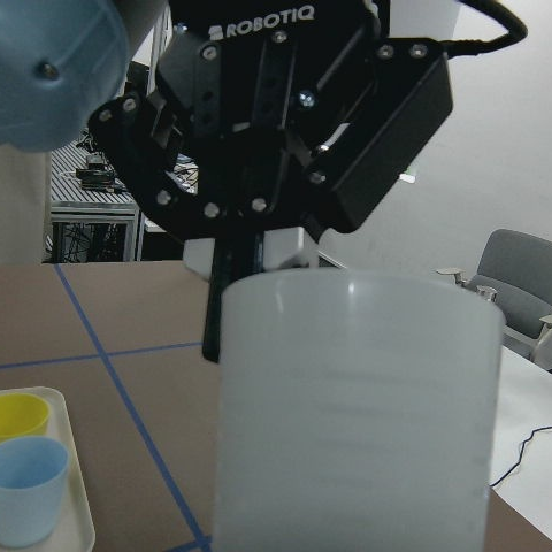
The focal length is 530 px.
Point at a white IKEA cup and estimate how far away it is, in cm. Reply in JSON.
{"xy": [358, 399], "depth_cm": 11.8}
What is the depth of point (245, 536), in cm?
12.6
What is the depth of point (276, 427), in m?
0.12
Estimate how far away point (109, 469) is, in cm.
63.8
